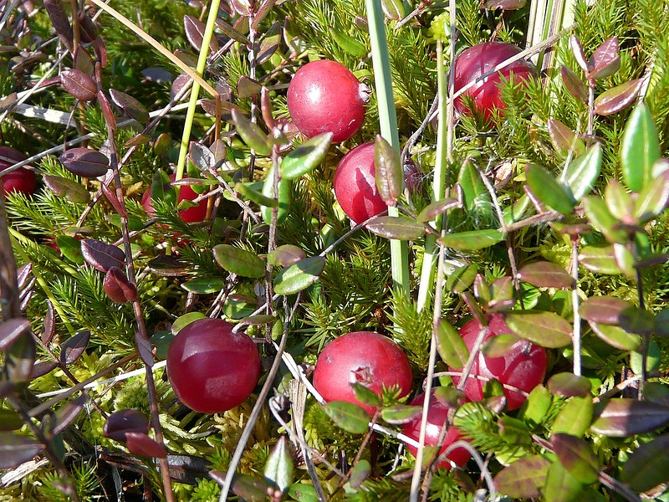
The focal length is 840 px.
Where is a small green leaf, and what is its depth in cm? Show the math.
Position in the image: (639, 148)
Edges: (636, 191), (642, 103)
Size in the image = sqrt((642 - 636)^2 + (191 - 103)^2) = 88 px
Real size ≈ 1.1 cm
Distance from the camera = focal length * real size / size in the image = 840 * 1.1 / 88 = 10.5 cm
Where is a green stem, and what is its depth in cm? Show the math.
Position in the image: (437, 176)
Edges: (420, 309), (440, 40)
Size in the image = sqrt((440 - 420)^2 + (309 - 40)^2) = 270 px
Real size ≈ 3.8 cm
Distance from the camera = focal length * real size / size in the image = 840 * 3.8 / 270 = 11.8 cm
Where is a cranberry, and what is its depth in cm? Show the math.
Position in the image: (361, 367)
Edges: (314, 371), (408, 362)
Size in the image = sqrt((408 - 314)^2 + (371 - 362)^2) = 94 px
Real size ≈ 1.4 cm
Distance from the camera = focal length * real size / size in the image = 840 * 1.4 / 94 = 12.5 cm
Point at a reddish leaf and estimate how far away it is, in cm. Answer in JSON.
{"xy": [545, 275], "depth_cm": 11.1}
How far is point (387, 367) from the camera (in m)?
0.120
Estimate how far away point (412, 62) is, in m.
0.151
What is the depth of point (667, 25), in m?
0.131
